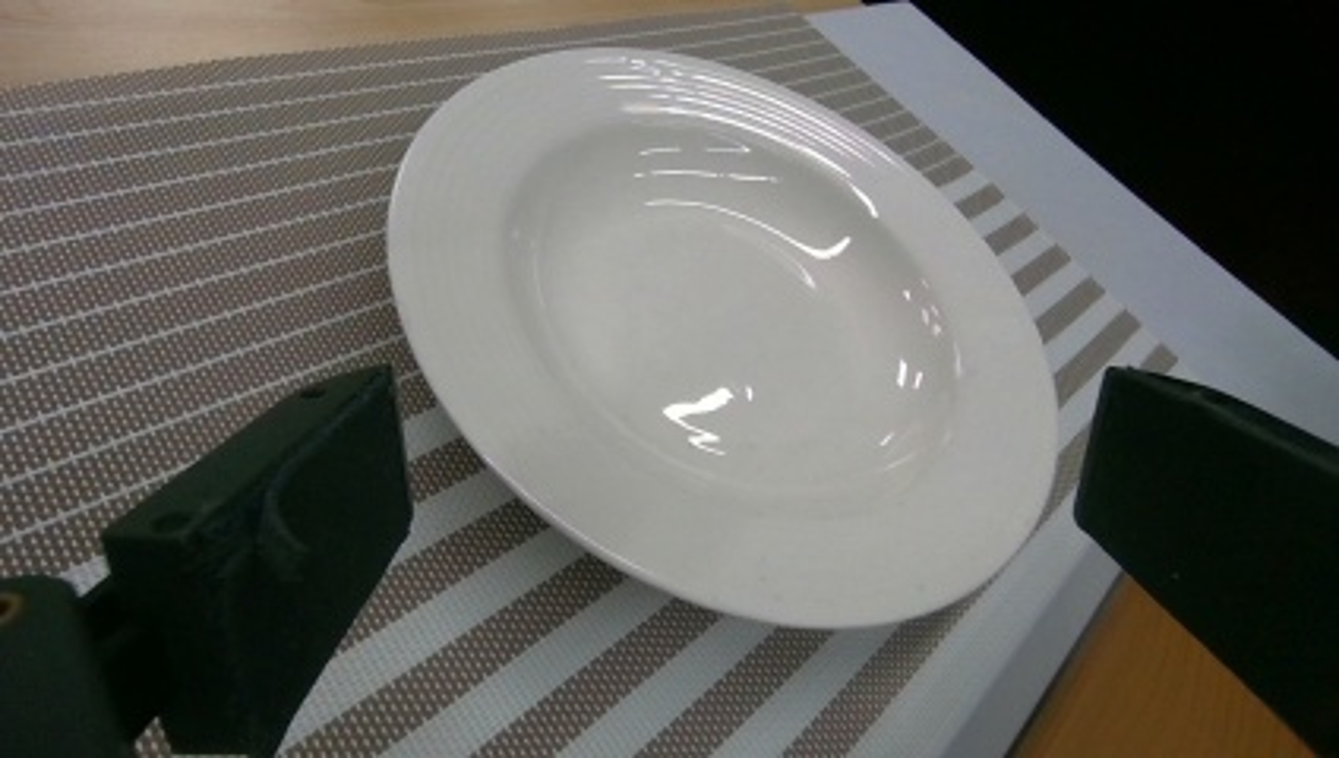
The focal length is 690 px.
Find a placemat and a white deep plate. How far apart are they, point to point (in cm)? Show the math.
Placemat: pixel (197, 178), depth ~ 20.6 cm
White deep plate: pixel (718, 323), depth ~ 23.7 cm
Gap in the image plane ~ 16.5 cm
Depth gap = 23.7 - 20.6 = 3.1 cm
Straight-line distance = sqrt(gap in the image plane**2 + depth gap**2) = sqrt(16.5**2 + 3.1**2) = 16.8 cm
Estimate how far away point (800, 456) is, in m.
0.211
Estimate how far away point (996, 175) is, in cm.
37.3
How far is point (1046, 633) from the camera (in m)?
0.215
